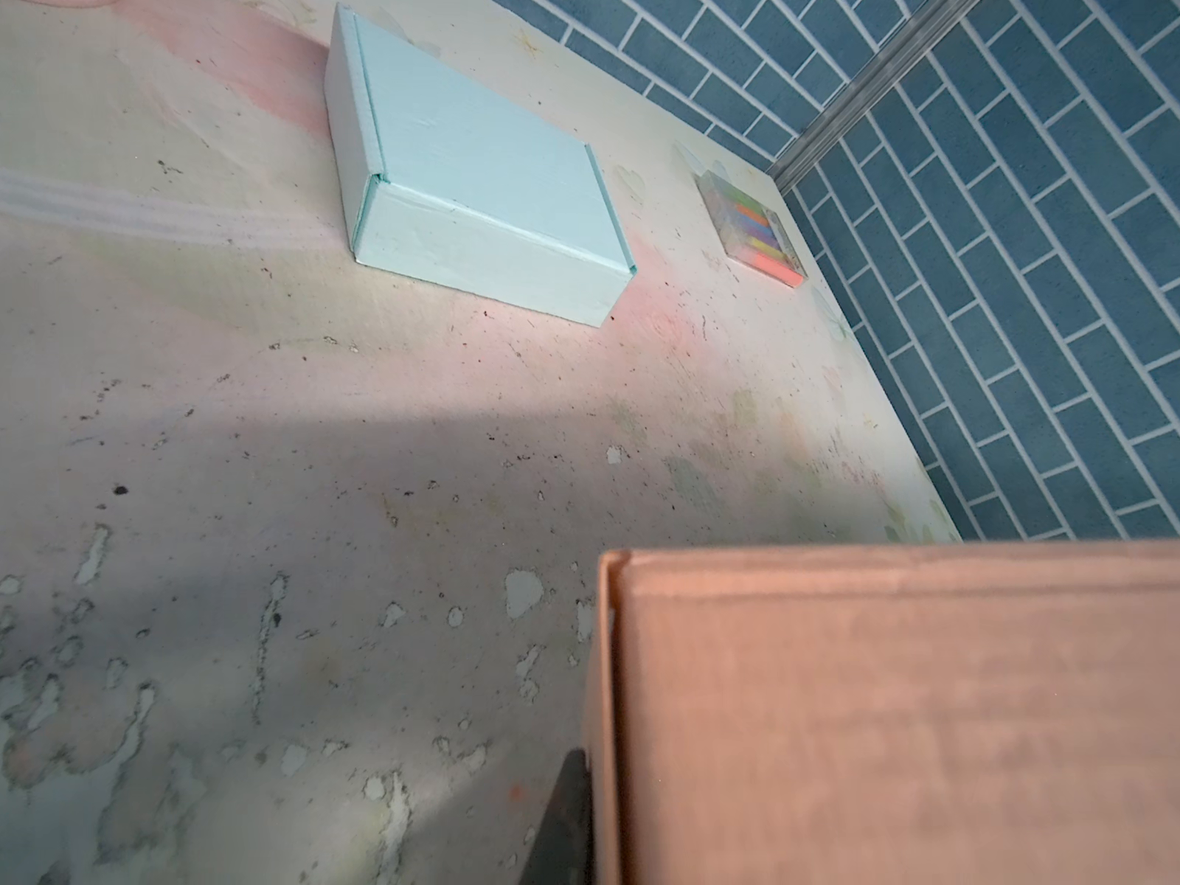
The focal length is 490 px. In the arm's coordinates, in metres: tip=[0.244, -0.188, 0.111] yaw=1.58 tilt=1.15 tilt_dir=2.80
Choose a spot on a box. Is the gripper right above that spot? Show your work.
Box: at (475, 198)
Spot straight below the gripper: (410, 796)
Offset right in the image: about -0.032 m (measured parallel to the ground, though from here the point appears right of the landing spot)
Offset up in the image: about 0.226 m
Image right, in the arm's axes = (cos(yaw), sin(yaw)) = (cos(1.58), sin(1.58)) = (-0.009, 1.000)
Image up, in the arm's axes = (-sin(yaw), cos(yaw)) = (-1.000, -0.009)
Move = offset right * image right + offset up * image up = -0.032 * (-0.009, 1.000) + 0.226 * (-1.000, -0.009) = (-0.226, -0.034) m
Target = tip + move = (0.244, -0.188) + (-0.226, -0.034) = (0.018, -0.222) m
Distance to move = sqrt((-0.226)^2 + (-0.034)^2) = 0.229 m
Lined up (within 0.02 m)? 0.229 >= 0.02, so no
